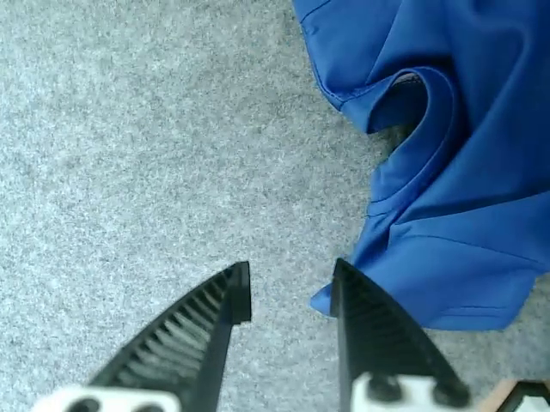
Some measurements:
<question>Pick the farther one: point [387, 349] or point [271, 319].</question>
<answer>point [271, 319]</answer>
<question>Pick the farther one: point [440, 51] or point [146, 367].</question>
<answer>point [440, 51]</answer>
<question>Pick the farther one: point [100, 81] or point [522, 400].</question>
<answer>point [100, 81]</answer>
